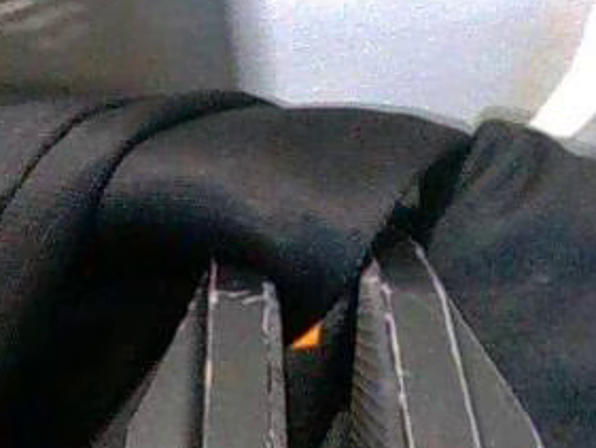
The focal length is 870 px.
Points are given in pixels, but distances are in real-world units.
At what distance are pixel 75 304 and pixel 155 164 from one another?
0.019 m

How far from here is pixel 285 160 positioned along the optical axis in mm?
97

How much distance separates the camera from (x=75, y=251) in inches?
3.73

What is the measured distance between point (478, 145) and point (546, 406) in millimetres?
32

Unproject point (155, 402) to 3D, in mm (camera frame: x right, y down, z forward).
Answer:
(-13, 15, 76)

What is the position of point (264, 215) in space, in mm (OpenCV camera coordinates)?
(-4, -1, 91)

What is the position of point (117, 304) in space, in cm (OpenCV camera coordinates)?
(-2.1, 0.9, 10.2)

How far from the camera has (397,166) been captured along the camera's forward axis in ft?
0.320

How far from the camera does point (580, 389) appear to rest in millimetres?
106

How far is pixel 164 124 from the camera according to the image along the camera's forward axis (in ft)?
0.335

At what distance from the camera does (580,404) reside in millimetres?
105

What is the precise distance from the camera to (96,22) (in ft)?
1.076

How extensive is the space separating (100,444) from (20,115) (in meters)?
0.041

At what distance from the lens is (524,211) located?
112mm

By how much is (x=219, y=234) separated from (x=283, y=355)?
17 millimetres

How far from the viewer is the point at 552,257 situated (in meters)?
0.112
